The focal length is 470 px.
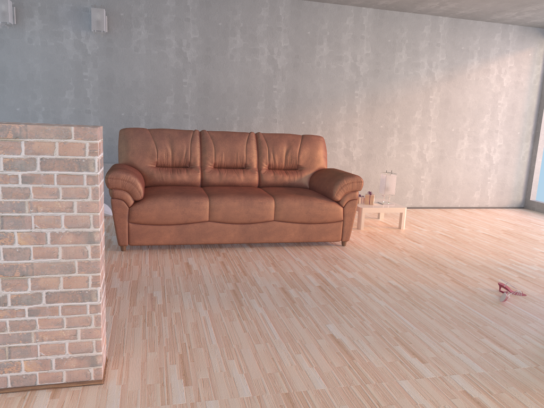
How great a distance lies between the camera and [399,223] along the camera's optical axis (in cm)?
511

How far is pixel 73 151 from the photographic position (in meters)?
1.77

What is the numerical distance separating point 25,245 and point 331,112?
14.9 ft

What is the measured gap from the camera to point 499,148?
21.4 ft

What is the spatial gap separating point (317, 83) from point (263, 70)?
27.2 inches

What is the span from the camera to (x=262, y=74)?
5518 millimetres

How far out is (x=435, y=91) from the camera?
6119mm

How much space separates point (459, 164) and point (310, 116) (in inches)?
88.7

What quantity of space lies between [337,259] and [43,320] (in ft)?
8.14

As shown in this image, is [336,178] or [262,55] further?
[262,55]

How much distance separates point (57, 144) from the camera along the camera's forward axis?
1749mm

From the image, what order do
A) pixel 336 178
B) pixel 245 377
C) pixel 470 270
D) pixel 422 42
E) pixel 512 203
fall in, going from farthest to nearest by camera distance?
pixel 512 203, pixel 422 42, pixel 336 178, pixel 470 270, pixel 245 377

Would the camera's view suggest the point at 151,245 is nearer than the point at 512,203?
Yes

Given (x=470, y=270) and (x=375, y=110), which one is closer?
(x=470, y=270)

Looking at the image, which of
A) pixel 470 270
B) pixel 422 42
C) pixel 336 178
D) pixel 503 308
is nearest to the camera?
pixel 503 308

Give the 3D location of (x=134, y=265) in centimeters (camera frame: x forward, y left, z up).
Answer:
(348, 102, -45)

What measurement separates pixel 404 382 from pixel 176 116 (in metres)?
4.09

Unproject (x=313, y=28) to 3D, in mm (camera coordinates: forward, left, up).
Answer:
(5567, -493, 2075)

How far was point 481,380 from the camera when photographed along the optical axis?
7.03 ft

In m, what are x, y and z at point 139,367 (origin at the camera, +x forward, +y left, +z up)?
(2.11, 0.59, -0.73)

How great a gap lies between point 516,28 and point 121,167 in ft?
17.8

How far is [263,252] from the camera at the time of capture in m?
3.98

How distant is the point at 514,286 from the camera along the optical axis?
3431 mm
